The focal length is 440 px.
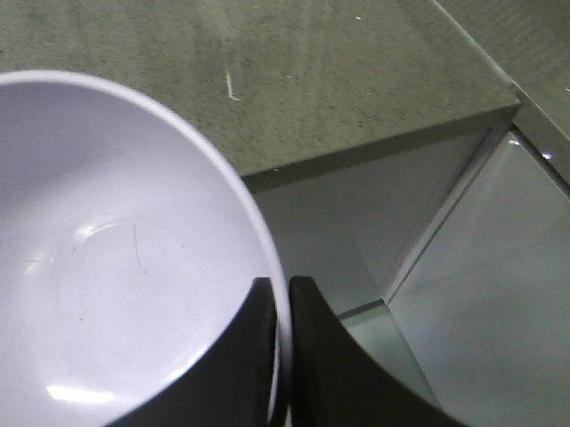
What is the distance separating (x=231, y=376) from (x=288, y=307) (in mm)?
36

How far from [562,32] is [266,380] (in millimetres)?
689

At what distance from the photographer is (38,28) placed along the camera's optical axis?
59.0 cm

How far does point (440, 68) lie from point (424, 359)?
0.683m

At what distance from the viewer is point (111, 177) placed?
0.516ft

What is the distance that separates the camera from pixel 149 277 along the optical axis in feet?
0.539

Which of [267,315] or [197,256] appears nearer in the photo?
[267,315]

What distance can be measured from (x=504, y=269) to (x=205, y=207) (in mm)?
594

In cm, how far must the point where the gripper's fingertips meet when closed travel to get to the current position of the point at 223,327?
4.3

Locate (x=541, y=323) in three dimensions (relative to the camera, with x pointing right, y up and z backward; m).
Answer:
(0.350, -0.168, -0.603)

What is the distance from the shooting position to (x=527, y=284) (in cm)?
59.8

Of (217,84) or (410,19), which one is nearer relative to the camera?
(217,84)

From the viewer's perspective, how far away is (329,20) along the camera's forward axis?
61.8 cm

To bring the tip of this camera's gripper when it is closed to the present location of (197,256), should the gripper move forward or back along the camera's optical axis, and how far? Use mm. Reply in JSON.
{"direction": "forward", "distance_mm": 38}

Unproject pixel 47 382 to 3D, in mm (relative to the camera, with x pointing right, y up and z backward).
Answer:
(-83, -65, -158)

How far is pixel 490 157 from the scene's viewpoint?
0.578 m

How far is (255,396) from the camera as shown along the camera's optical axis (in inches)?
2.56

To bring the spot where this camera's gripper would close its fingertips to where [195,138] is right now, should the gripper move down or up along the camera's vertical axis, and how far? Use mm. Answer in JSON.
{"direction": "up", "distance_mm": 48}

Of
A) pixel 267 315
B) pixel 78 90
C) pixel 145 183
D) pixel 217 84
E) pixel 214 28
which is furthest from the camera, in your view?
pixel 214 28

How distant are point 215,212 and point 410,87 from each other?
1.473 feet

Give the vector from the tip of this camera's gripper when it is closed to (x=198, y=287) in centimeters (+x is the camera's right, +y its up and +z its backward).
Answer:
(-3.1, -0.2, -3.9)

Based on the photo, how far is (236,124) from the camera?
0.494m

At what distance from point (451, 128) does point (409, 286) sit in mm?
487

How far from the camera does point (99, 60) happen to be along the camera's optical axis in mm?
553

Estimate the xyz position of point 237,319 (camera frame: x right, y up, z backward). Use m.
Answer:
(-0.009, -0.025, -0.091)

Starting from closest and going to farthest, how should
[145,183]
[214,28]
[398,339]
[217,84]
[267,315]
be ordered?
[267,315] → [145,183] → [217,84] → [214,28] → [398,339]

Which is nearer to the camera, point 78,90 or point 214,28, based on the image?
point 78,90
